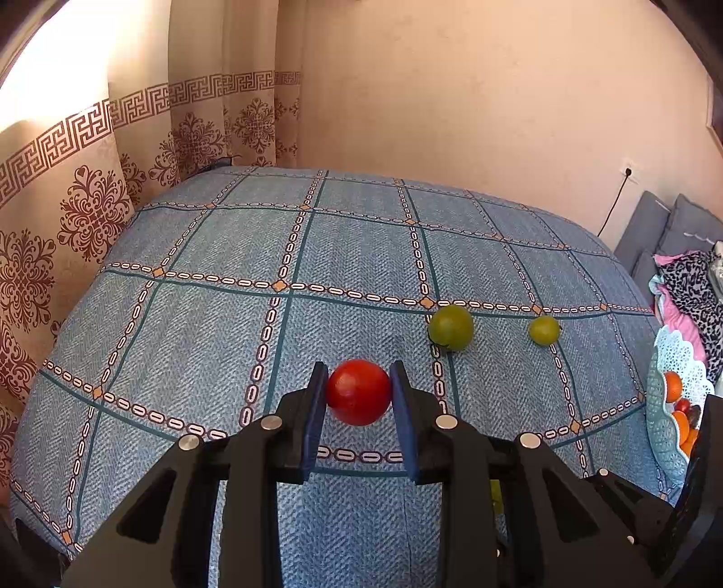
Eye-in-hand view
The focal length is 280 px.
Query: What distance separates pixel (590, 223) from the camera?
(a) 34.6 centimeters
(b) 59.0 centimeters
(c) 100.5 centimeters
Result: c
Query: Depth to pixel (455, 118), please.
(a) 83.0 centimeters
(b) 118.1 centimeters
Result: a
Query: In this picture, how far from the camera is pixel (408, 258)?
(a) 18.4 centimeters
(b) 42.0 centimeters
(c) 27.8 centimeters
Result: c
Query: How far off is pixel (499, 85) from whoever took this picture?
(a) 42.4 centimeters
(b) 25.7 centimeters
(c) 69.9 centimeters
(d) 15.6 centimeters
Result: c
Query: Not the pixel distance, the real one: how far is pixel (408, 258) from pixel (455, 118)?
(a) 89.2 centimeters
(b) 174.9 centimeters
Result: a
